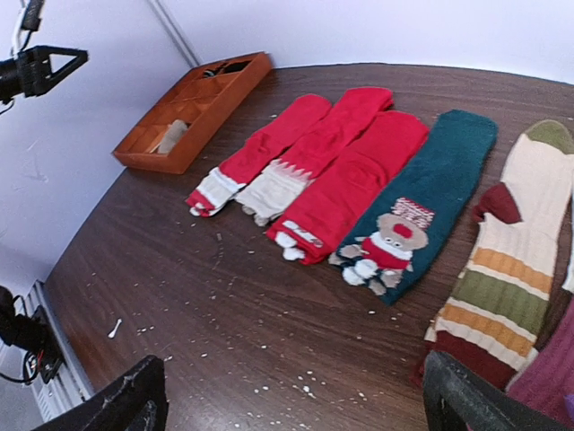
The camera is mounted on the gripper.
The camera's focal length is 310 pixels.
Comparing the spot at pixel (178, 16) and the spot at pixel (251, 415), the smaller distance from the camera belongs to the spot at pixel (251, 415).
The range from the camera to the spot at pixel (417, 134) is 35 centimeters.
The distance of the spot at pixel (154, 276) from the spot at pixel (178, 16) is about 68 centimeters.
